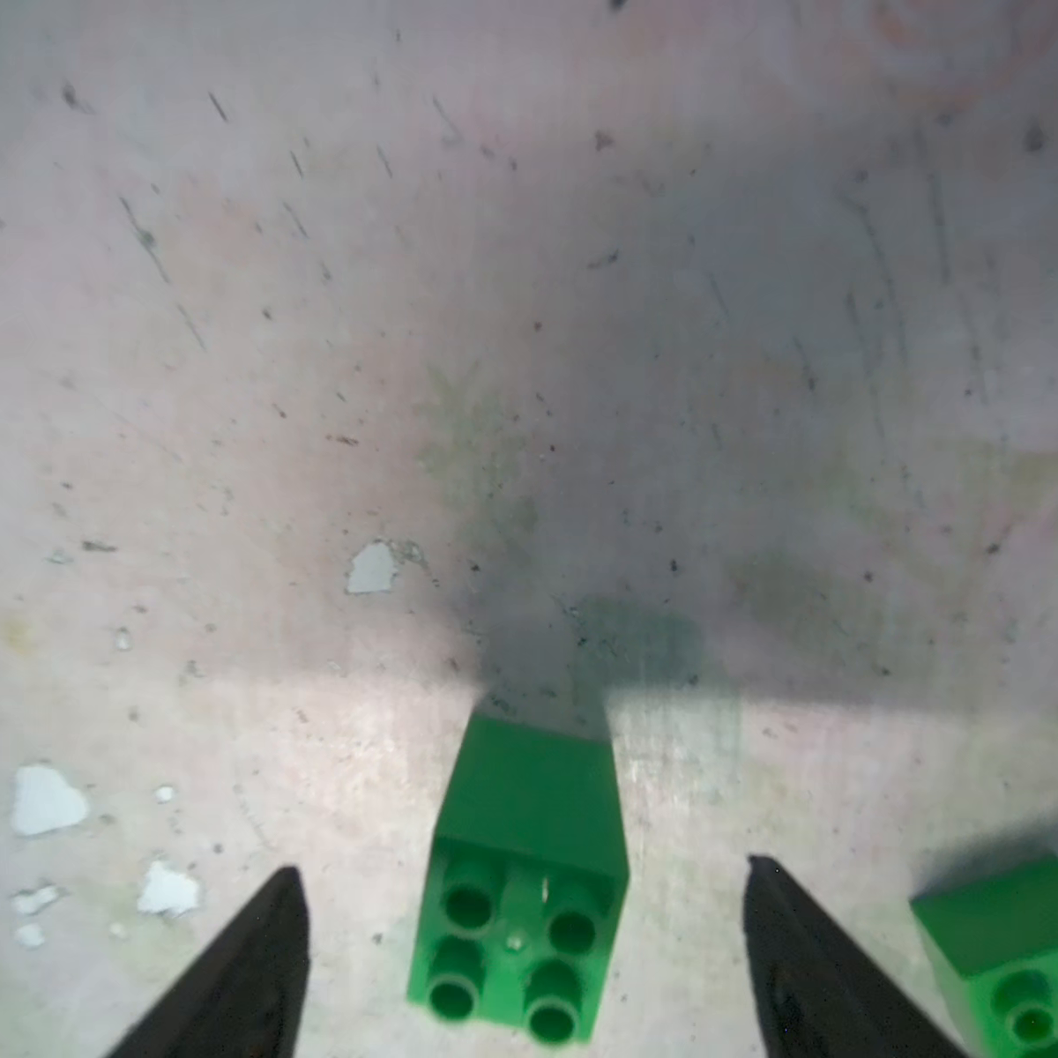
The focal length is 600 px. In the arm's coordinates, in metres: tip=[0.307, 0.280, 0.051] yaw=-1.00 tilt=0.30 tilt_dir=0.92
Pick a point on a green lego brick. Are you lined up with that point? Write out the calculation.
Green lego brick: pixel (1035, 953)
Where the gripper would land: (515, 884)
Gap right in the image ≈ 0.096 m
Gap up in the image ≈ -0.024 m
Image right, in the arm's axes = (cos(yaw), sin(yaw)) = (cos(-1.00), sin(-1.00)) = (0.540, -0.841)
Image up, in the arm's axes = (-sin(yaw), cos(yaw)) = (0.841, 0.540)
Move = gap right × image right + gap up × image up = 0.096 × (0.540, -0.841) + (-0.024) × (0.841, 0.540) = (0.032, -0.094) m
Goal = tip + move = (0.307, 0.280) + (0.032, -0.094) = (0.339, 0.186) m
Distance to move = √(0.032² + (-0.094)²) = 0.099 m
Lined up (within 0.02 m)? 0.099 ≥ 0.02, so no
